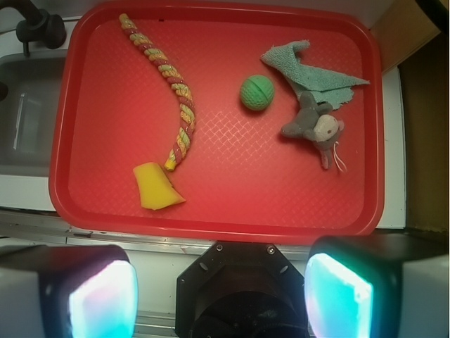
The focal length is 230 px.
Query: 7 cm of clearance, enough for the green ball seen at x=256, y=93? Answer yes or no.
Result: yes
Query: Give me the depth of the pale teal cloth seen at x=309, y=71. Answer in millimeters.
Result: 280 mm
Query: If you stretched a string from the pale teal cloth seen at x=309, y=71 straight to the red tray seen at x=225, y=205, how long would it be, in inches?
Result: 7.7 in
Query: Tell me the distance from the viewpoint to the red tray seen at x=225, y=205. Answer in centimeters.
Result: 28.3 cm
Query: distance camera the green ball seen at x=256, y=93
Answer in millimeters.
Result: 262 mm
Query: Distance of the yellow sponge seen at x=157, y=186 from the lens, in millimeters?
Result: 258 mm
